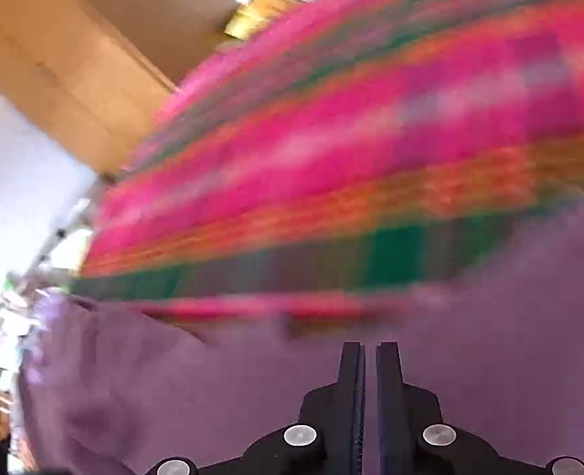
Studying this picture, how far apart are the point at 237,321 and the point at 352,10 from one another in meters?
0.36

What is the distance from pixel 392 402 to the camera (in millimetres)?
87

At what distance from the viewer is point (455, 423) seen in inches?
4.54

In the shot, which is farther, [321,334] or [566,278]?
[321,334]

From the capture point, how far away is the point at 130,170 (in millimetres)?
642

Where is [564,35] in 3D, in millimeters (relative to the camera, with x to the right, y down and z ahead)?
(151, -122, 179)

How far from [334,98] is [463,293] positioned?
210 millimetres

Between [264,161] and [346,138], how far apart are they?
8.1cm

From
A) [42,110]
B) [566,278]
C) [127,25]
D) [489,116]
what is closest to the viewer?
[566,278]

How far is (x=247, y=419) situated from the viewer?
165 millimetres

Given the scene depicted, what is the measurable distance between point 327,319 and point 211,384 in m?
0.07

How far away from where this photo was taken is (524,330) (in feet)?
0.38

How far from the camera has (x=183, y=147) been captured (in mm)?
493

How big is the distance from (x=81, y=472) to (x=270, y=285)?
17.3 cm

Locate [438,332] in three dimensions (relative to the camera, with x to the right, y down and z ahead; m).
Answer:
(0.052, 0.035, 0.139)

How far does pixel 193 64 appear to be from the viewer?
1.29m

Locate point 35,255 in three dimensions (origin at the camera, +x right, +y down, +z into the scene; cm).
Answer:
(-114.9, 6.7, 156.2)

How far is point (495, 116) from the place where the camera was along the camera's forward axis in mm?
183

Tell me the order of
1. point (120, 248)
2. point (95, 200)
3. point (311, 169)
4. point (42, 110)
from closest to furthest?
point (311, 169)
point (120, 248)
point (42, 110)
point (95, 200)

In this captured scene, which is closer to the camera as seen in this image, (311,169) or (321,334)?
(321,334)

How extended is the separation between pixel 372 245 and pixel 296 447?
133 millimetres

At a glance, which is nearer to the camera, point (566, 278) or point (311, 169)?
point (566, 278)

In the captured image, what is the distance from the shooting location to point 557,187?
140mm
